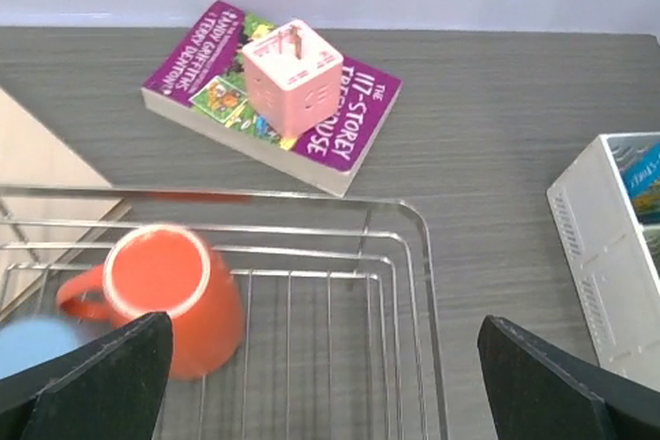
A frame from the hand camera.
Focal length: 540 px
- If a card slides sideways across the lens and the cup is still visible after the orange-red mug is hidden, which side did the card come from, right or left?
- right
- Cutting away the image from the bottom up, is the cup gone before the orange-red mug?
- yes
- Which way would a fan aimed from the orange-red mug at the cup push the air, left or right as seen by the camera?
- left
